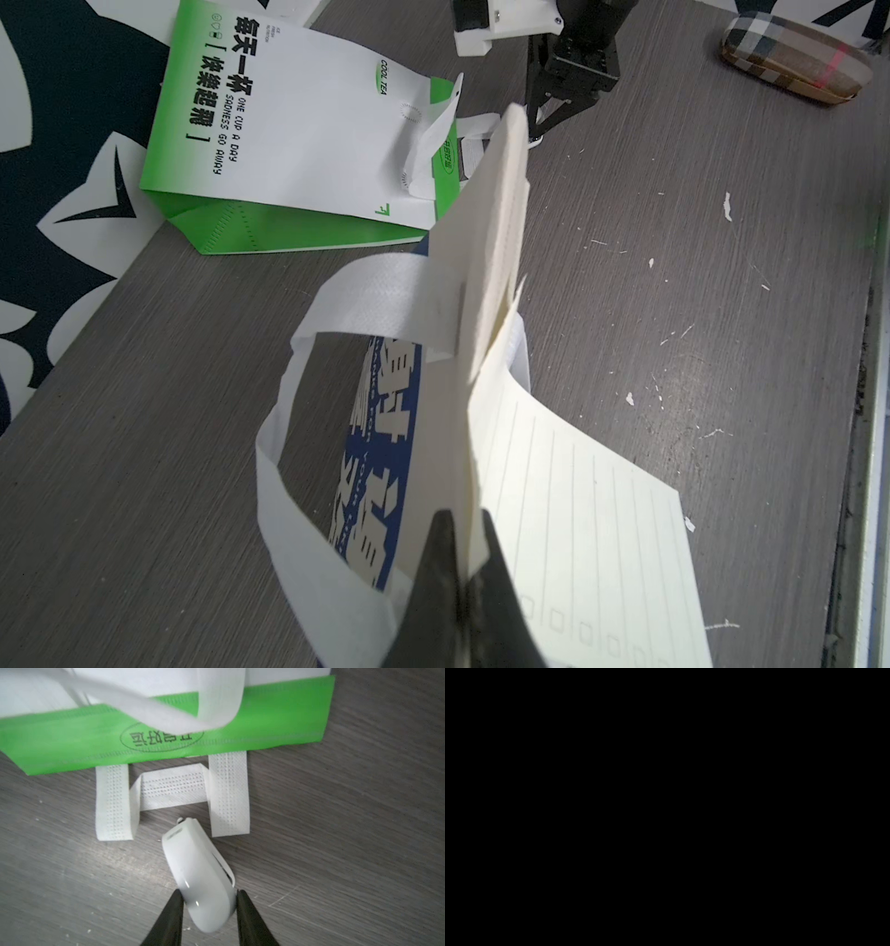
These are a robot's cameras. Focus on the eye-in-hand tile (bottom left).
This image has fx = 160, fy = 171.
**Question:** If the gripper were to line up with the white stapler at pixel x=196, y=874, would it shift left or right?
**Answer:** Left.

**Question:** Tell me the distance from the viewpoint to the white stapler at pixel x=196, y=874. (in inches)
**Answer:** 3.4 in.

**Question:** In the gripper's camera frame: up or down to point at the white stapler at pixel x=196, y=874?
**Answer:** Up.

